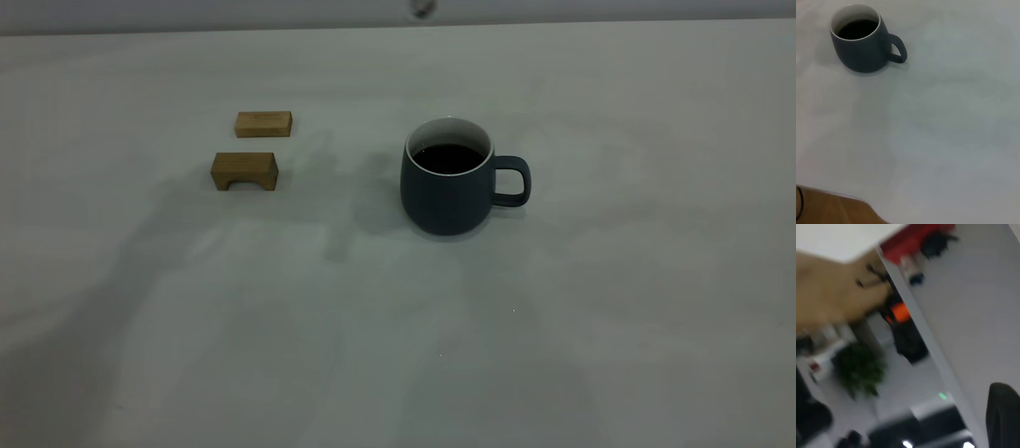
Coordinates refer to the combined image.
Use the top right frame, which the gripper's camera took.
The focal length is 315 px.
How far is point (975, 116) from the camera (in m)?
0.528
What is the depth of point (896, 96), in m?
0.546
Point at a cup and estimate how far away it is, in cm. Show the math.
Pixel: (863, 42)
Edge pixels: (856, 4), (876, 70)
Span in pixels = sqrt((876 - 856)**2 + (70 - 4)**2) = 69 px
True span ~ 11.5 cm
Distance = focal length * true span / span in pixels = 315 * 11.5 / 69 = 52.5 cm
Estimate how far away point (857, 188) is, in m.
0.464
